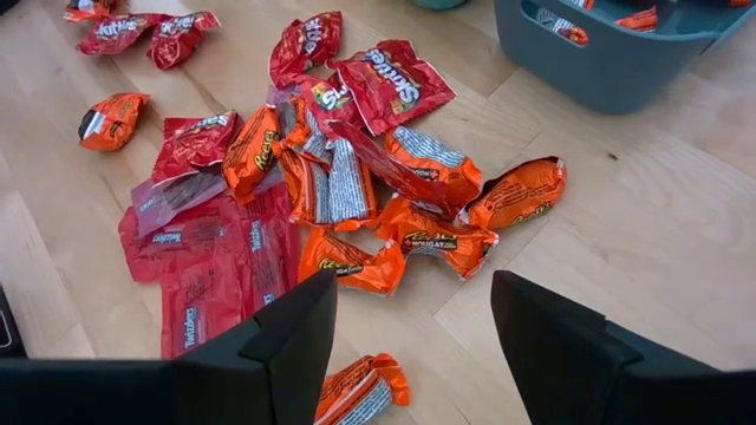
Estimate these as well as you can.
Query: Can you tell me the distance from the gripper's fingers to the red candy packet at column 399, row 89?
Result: 20 centimeters
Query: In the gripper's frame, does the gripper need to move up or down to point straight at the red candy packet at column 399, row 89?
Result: Up
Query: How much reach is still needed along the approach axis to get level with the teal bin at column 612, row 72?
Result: 13 centimeters
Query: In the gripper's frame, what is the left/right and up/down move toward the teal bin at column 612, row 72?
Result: Right by 12 centimeters / up by 6 centimeters
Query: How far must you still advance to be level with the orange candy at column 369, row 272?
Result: 10 centimeters
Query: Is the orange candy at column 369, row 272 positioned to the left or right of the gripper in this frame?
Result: Left
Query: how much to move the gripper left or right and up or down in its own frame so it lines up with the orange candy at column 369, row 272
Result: Left by 2 centimeters / down by 5 centimeters
